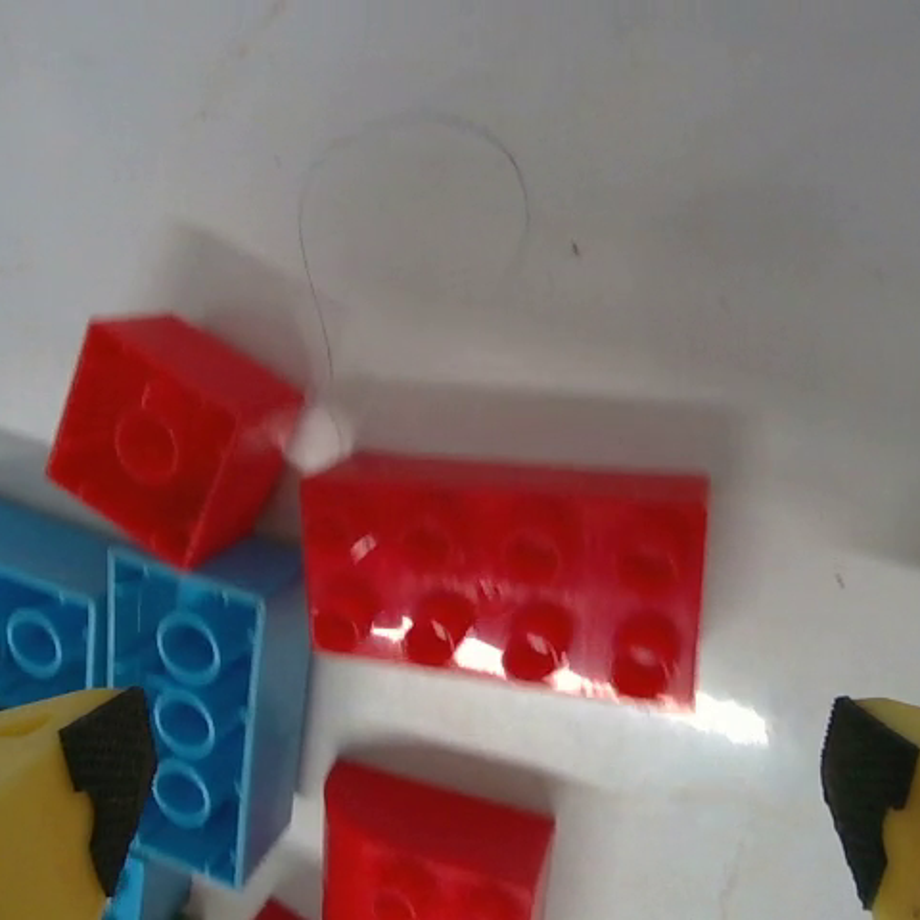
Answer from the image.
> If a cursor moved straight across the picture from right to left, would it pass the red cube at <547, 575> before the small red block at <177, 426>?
Yes.
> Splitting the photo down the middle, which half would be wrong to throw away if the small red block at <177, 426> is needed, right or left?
Left.
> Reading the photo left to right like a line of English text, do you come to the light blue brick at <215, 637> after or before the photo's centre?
Before.
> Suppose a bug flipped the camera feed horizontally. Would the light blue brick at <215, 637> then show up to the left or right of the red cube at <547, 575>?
Right.
